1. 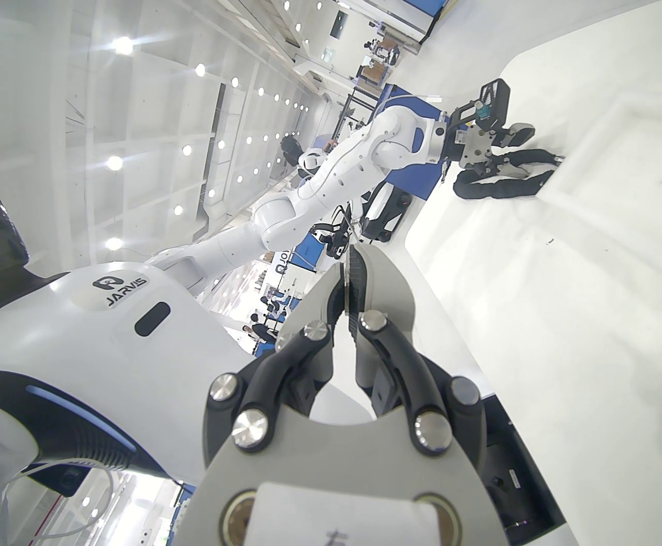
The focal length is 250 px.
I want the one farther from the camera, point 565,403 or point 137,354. point 137,354
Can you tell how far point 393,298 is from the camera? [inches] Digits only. 4.0
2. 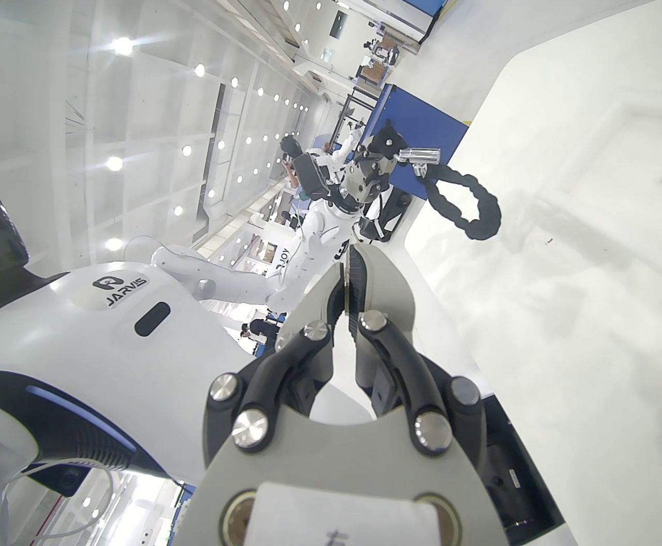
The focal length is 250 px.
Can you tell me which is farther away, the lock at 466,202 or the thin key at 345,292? lock
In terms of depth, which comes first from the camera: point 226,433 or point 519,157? point 226,433
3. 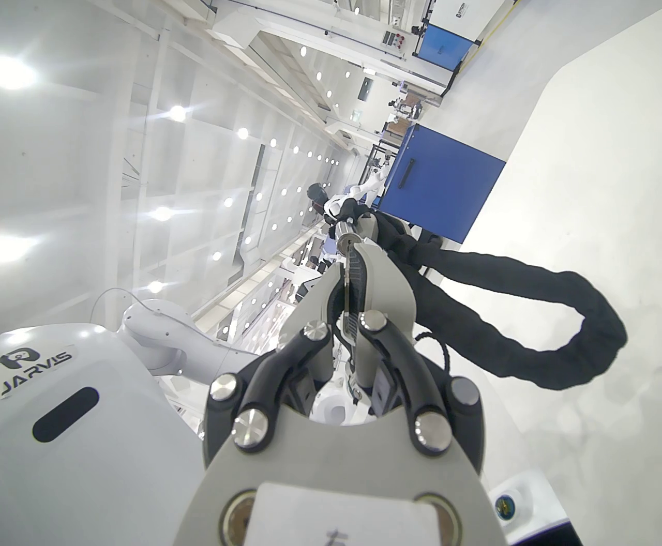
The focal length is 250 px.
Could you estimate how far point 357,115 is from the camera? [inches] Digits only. 232.7
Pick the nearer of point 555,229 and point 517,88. point 555,229
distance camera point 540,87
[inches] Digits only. 67.6
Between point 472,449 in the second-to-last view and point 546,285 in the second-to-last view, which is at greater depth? point 546,285 in the second-to-last view
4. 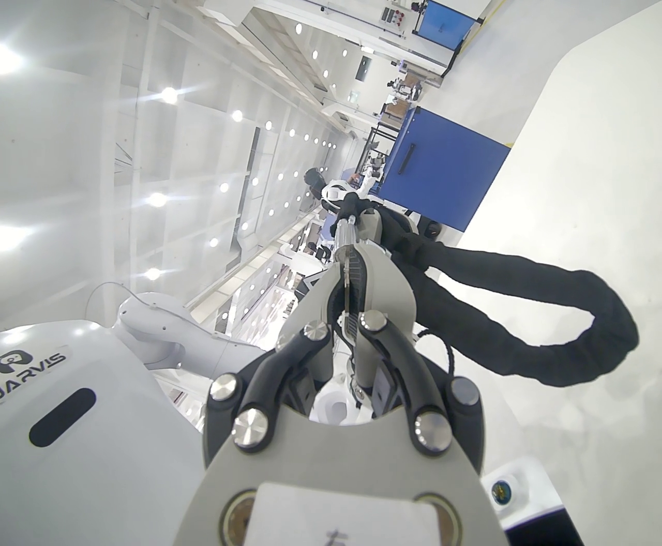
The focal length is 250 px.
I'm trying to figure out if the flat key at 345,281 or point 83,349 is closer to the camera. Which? flat key at 345,281
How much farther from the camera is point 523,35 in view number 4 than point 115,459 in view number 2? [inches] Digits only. 73.2
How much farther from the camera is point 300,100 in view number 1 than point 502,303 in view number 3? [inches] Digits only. 225.9
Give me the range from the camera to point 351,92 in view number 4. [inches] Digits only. 227.3
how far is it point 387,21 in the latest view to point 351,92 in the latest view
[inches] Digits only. 80.3
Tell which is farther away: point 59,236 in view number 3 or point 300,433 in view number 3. point 59,236 in view number 3
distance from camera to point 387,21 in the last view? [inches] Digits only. 148.9
